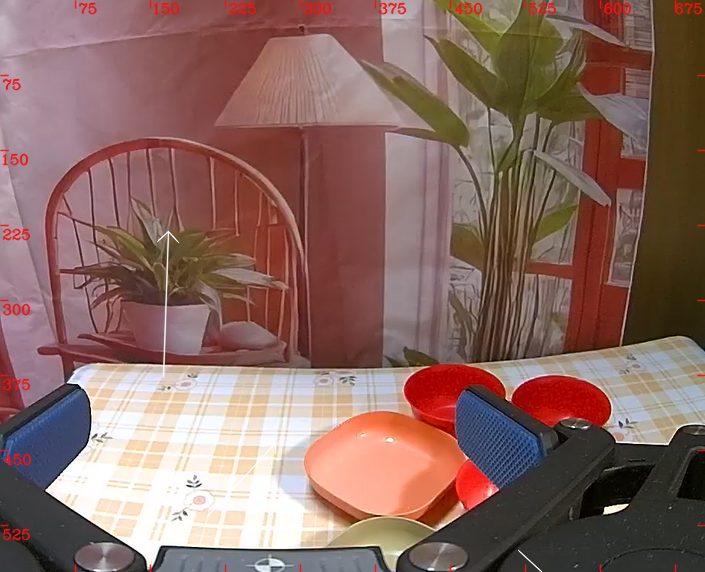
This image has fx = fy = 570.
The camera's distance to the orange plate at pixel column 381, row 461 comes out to 56.7 cm.
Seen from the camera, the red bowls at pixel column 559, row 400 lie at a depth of 60.2 cm.
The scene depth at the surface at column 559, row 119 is 66.9 cm.
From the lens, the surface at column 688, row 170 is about 71.6 cm away.
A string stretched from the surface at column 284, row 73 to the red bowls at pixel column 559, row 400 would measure 50.0 cm.
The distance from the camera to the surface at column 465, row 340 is 80.8 cm.
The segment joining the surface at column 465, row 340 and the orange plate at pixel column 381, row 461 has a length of 29.1 cm.
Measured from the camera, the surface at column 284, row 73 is 65.5 cm away.
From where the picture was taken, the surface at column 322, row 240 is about 74.9 cm away.
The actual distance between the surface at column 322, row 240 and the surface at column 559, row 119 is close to 35.0 cm.
